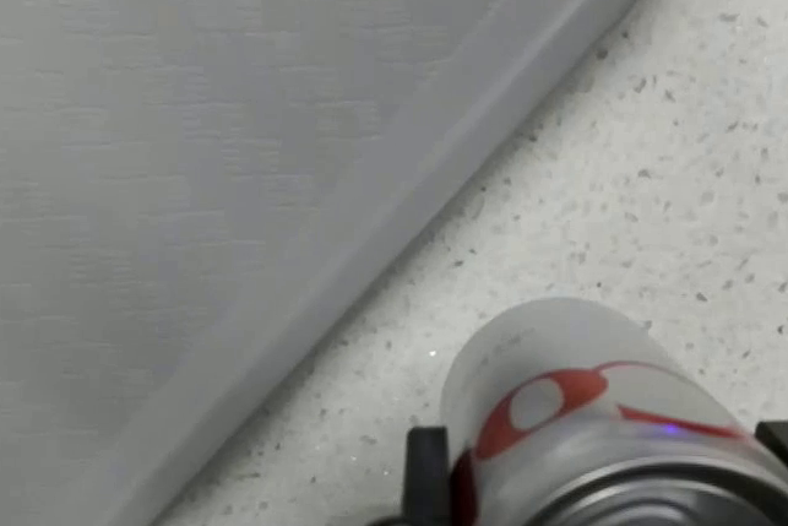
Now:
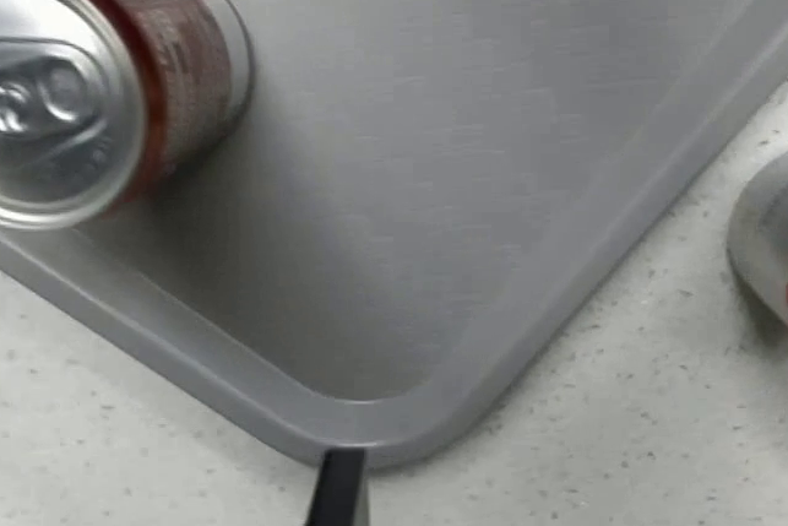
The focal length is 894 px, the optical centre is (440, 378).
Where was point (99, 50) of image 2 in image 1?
out of view
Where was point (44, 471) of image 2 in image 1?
out of view
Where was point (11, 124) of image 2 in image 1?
out of view
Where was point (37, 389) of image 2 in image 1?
out of view
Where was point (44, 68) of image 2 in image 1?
out of view
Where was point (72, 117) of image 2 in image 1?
out of view
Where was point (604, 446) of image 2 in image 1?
out of view
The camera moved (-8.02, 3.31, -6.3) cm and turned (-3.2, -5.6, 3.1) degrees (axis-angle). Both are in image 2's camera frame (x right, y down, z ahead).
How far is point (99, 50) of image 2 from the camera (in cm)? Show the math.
In image 1: out of view, so can't triangulate
Depth by eye ≈ 18.2 cm
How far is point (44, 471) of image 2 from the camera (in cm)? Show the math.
In image 1: out of view, so can't triangulate
Depth by eye ≈ 34.4 cm
